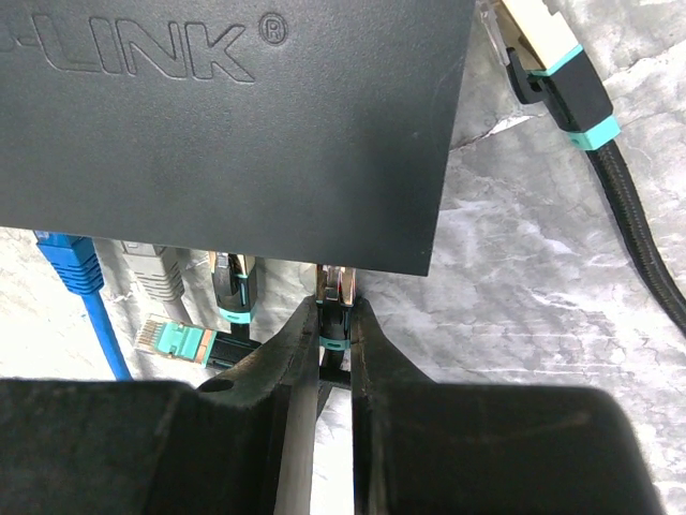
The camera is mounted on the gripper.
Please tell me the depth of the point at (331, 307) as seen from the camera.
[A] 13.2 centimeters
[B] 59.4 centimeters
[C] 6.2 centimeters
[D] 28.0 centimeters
A
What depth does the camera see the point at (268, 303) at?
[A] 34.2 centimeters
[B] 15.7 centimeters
B
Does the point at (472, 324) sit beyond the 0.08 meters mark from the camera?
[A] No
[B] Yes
B
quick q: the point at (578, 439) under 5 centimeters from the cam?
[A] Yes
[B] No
A
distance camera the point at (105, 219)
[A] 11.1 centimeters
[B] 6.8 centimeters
A
